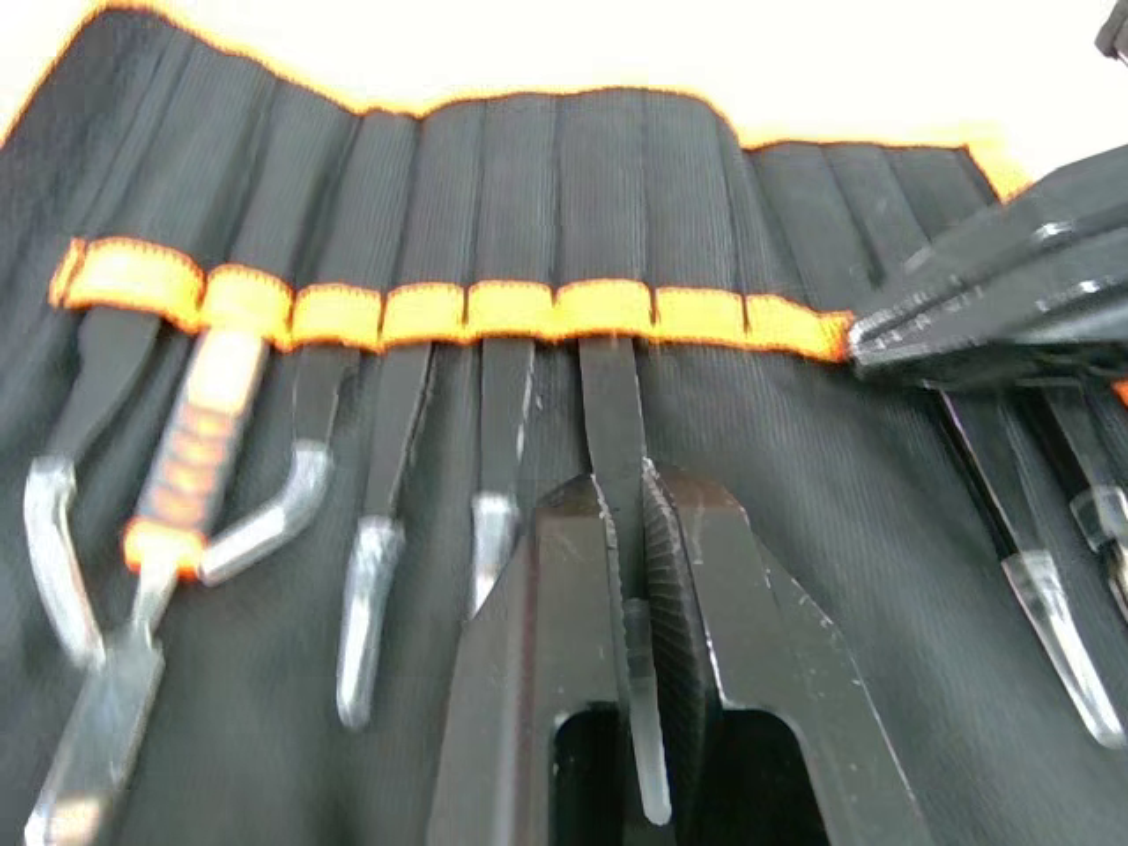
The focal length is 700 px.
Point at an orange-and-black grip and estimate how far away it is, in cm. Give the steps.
Position in the image: (182, 497)
Opposite edges: (162, 439), (231, 465)
Size in the image = √((231 - 162)² + (465 - 439)²) = 74 px
Physical size ≈ 1.1 cm
Depth = focal length · physical size / size in the image = 700 · 1.1 / 74 = 10.4 cm
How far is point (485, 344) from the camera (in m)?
0.114
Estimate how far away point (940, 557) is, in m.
0.104
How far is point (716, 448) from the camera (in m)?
0.108
